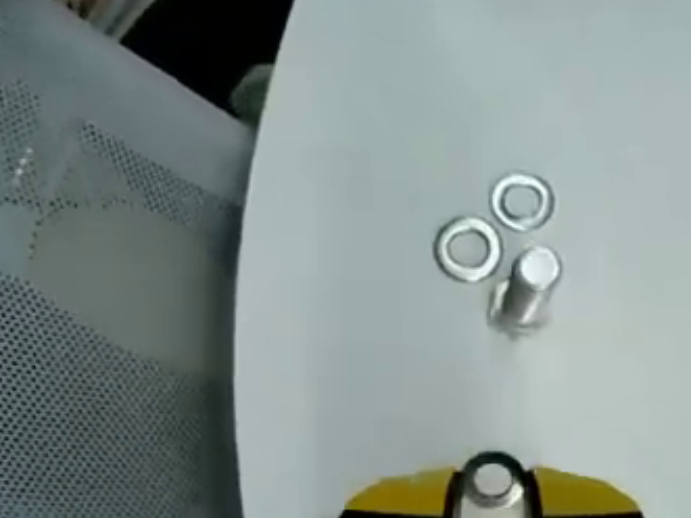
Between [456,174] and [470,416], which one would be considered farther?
[456,174]

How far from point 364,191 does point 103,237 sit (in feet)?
0.549

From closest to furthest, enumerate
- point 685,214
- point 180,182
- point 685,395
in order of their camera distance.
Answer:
point 685,395, point 685,214, point 180,182

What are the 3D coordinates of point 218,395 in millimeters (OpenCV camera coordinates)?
(-92, 91, 288)

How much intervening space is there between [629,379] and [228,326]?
0.254 metres

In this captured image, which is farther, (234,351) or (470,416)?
(234,351)

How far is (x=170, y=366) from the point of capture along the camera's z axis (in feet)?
0.883

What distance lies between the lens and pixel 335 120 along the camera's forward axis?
0.959 ft

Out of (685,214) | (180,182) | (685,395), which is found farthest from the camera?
(180,182)

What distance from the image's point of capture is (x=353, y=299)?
0.243 m

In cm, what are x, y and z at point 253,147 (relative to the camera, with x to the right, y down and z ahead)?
(-7.0, -8.0, 31.4)

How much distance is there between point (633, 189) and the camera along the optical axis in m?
0.219

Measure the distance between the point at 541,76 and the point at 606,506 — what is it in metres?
0.277

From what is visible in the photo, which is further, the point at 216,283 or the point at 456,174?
the point at 216,283

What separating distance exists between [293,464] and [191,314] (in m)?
0.121

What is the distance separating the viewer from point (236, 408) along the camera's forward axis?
24.1 cm

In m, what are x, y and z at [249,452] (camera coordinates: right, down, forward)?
(-0.060, 0.106, 0.230)

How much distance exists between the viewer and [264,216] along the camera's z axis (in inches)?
11.00

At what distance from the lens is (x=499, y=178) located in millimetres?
244

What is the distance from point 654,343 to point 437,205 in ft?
0.477

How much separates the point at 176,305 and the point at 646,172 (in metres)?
0.312

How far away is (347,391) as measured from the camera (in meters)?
0.227

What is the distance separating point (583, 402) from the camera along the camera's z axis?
190 millimetres
